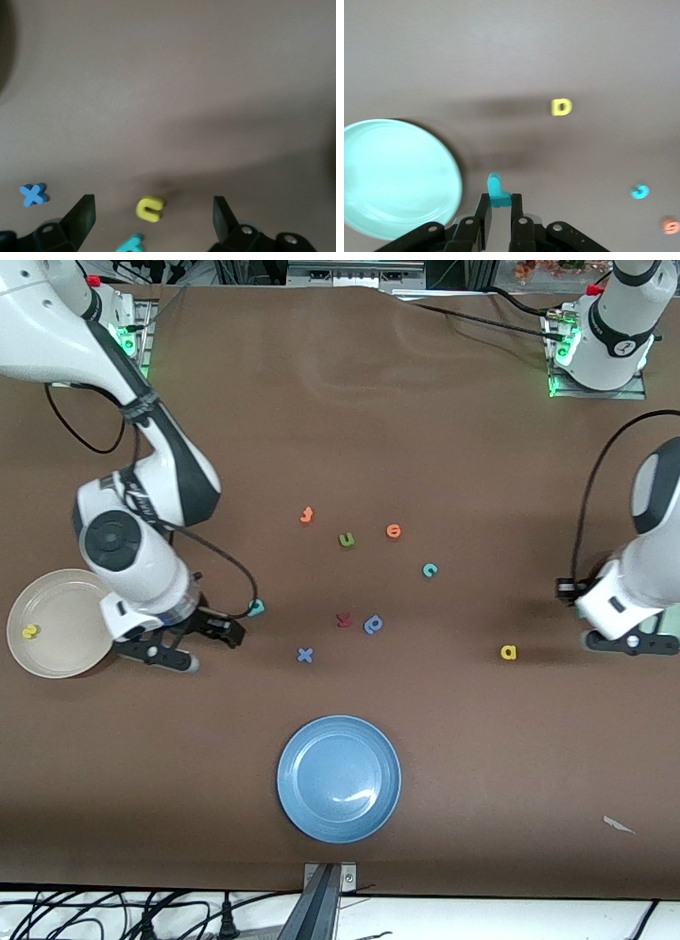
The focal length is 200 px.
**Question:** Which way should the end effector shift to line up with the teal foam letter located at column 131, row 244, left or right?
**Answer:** Left

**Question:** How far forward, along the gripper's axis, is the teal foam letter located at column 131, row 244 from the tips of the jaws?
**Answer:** Roughly 1.6 in

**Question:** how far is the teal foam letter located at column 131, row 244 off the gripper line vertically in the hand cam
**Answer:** 2.7 in down

